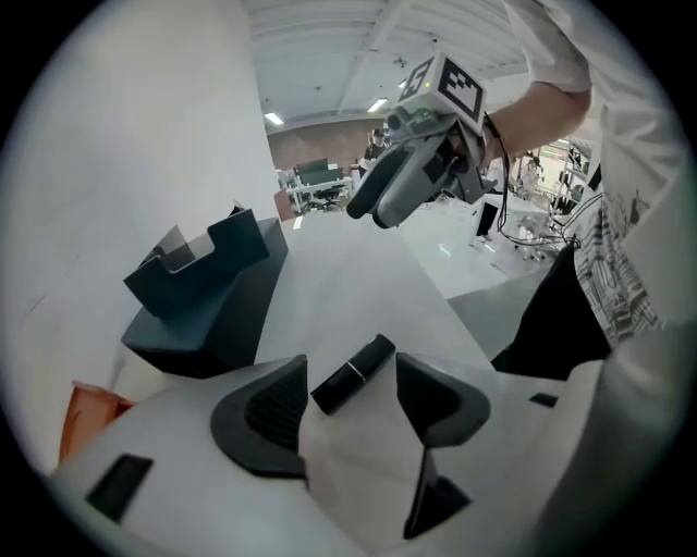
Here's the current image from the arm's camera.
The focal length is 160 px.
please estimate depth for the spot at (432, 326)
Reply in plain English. The z-distance from the camera to the spot at (432, 326) is 15.3 centimeters.
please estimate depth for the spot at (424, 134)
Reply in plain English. The z-distance from the camera to the spot at (424, 134) is 12.1 centimeters.
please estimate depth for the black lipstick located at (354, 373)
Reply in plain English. The z-distance from the camera to the black lipstick located at (354, 373) is 11.1 centimeters.
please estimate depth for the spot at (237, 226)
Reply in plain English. The z-distance from the camera to the spot at (237, 226) is 12.2 centimeters.
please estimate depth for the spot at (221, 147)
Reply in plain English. The z-distance from the camera to the spot at (221, 147) is 48.7 centimeters.
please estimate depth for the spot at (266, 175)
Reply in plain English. The z-distance from the camera to the spot at (266, 175) is 103.8 centimeters.
